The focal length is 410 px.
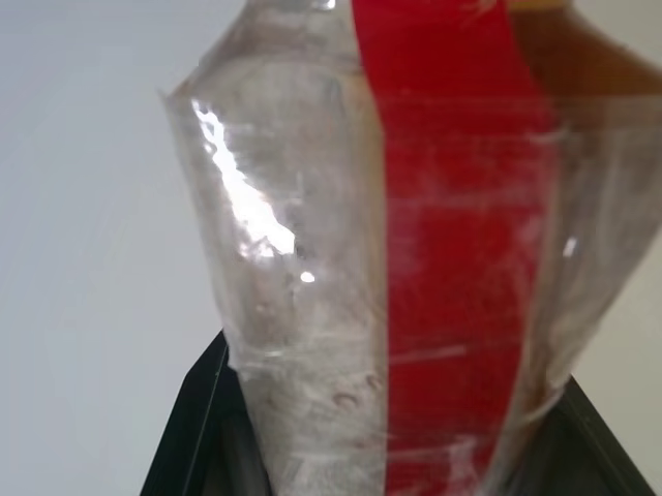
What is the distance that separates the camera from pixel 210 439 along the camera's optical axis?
2.42 inches

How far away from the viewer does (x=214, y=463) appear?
2.39 inches

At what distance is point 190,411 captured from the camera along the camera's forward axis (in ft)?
0.21

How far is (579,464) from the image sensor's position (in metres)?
0.07

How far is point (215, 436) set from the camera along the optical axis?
62mm

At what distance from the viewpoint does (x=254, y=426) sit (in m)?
0.07

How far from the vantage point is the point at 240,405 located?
0.215 feet

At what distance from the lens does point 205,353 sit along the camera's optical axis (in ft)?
0.25

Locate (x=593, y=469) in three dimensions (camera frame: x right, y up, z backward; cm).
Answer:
(4.1, -3.5, -6.3)

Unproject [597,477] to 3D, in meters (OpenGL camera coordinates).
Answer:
(0.042, -0.036, -0.063)

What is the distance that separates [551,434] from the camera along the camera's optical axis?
0.222 feet

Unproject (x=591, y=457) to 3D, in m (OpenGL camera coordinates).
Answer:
(0.041, -0.033, -0.064)
